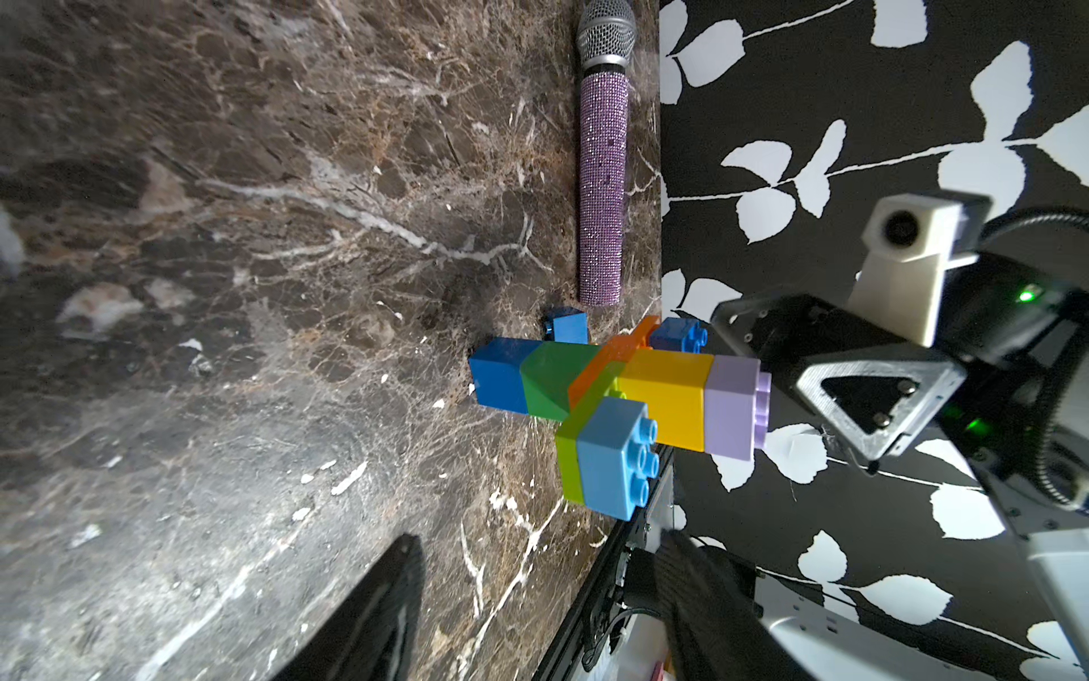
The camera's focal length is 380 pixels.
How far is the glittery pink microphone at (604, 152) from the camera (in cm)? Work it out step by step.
Physical size ≈ 3.9 cm
Opposite edges: (580, 152), (625, 152)
Size in pixels = 625 − 580 = 45 px
Distance = focal length × physical size ÷ size in pixels = 380 × 3.9 ÷ 45 = 32.9 cm
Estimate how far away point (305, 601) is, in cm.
15.9
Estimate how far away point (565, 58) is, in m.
0.321
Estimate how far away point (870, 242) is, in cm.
24.2
